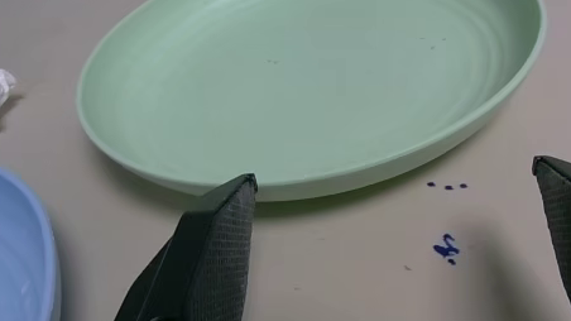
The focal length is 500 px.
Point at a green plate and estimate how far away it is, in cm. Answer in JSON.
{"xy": [324, 65], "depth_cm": 23.2}
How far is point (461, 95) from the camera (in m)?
0.20
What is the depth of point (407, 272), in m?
0.15
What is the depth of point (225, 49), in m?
0.25
